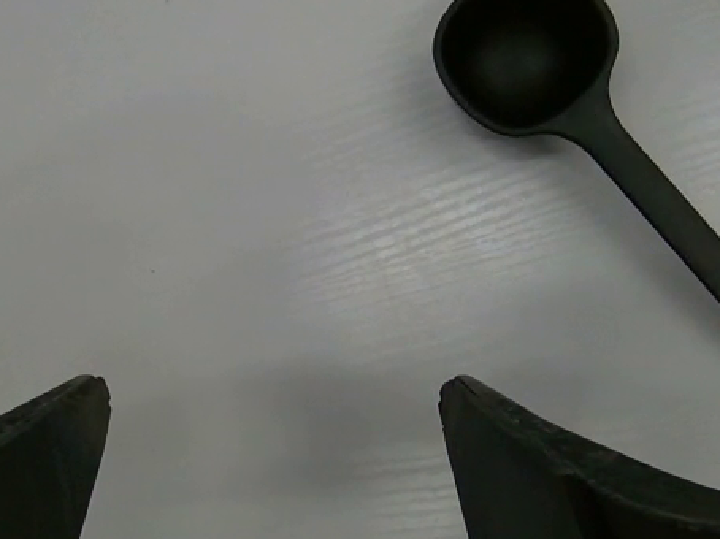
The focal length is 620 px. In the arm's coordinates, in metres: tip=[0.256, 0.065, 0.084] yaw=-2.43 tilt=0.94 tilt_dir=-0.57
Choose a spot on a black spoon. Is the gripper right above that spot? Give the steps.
Black spoon: pixel (528, 38)
Spot straight below the gripper: (355, 357)
Gap right in the picture ≈ 0.058 m
Gap up in the picture ≈ 0.098 m
Picture right, in the arm's axes = (cos(yaw), sin(yaw)) = (cos(-2.43), sin(-2.43)) = (-0.757, -0.653)
Picture up, in the arm's axes = (-sin(yaw), cos(yaw)) = (0.653, -0.757)
Move = gap right × picture right + gap up × picture up = 0.058 × (-0.757, -0.653) + 0.098 × (0.653, -0.757) = (0.020, -0.112) m
New position = tip + move = (0.256, 0.065) + (0.020, -0.112) = (0.276, -0.047) m
Length of the move = √(0.020² + (-0.112)²) = 0.114 m
Lined up (within 0.02 m)? 0.114 ≥ 0.02, so no
